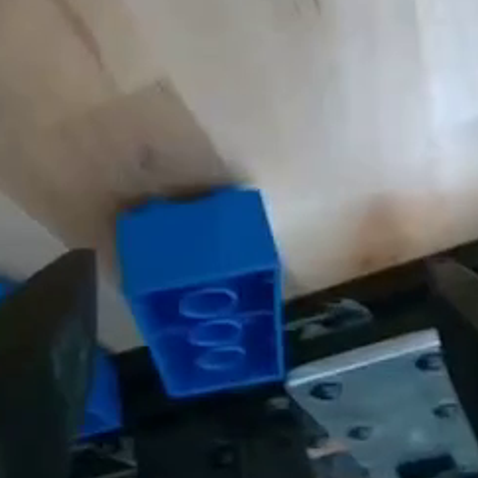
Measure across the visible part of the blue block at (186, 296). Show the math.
Actual size: about 3.1 cm
Edge pixels: (130, 307), (279, 279)
Size in the image = sqrt((279 - 130)^2 + (307 - 279)^2) = 152 px
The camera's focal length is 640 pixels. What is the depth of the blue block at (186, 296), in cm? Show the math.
Depth = focal length * actual size / size in the image = 640 * 3.1 / 152 = 13.1 cm
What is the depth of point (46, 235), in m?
0.145
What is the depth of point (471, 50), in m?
0.117
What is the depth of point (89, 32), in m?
0.103
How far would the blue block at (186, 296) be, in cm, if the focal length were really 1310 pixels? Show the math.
Depth = focal length * actual size / size in the image = 1310 * 3.1 / 152 = 26.7 cm
